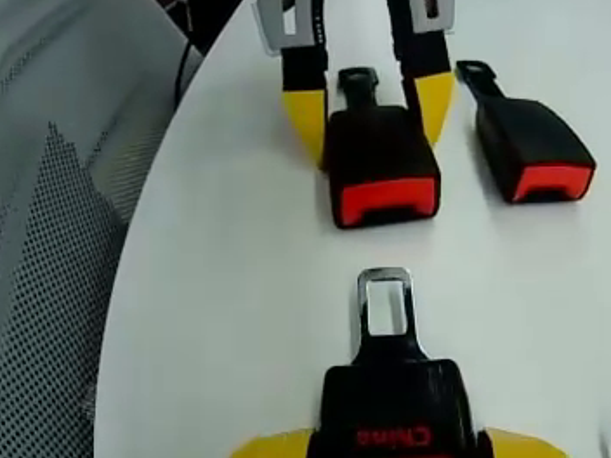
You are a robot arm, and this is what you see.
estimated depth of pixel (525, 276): 5.9 inches
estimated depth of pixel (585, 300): 5.3 inches
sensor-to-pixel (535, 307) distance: 5.4 inches
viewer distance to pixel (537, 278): 5.8 inches
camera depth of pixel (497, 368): 4.9 inches
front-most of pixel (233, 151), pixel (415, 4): pixel (415, 4)
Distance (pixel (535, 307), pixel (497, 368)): 1.4 inches
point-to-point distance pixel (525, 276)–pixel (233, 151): 7.5 inches
